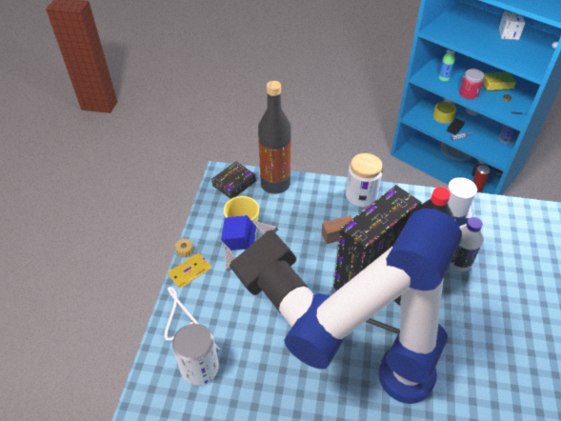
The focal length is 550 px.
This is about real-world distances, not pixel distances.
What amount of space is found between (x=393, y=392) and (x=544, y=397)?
284 mm

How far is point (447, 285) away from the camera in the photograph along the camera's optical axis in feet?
3.876

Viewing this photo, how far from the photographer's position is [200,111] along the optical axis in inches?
113.39

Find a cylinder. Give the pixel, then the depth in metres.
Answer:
[461,196], 1.214 metres

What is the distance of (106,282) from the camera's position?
2.179 meters

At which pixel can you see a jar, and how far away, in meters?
(364, 179), 1.258 meters

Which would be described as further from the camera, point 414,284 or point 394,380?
point 394,380

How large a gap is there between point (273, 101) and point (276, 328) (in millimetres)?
478

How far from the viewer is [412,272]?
0.751 meters

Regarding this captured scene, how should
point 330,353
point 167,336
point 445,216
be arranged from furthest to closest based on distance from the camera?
point 167,336 > point 330,353 > point 445,216

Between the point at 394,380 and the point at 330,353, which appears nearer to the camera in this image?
the point at 330,353

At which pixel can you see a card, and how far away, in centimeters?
[189,270], 121.0 centimeters

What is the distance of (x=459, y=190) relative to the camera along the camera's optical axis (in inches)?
48.24

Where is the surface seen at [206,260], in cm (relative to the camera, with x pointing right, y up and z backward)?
(-16.7, -11.2, -122.8)

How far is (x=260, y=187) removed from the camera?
1.376m

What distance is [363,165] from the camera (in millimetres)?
1264

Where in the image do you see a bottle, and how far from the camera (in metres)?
(468, 245), 1.135 metres

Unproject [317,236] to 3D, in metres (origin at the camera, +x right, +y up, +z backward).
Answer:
(0.086, -0.061, -1.271)

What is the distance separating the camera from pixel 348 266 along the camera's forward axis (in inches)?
42.41

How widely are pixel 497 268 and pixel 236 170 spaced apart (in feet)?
2.151

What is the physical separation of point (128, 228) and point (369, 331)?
151.8 cm
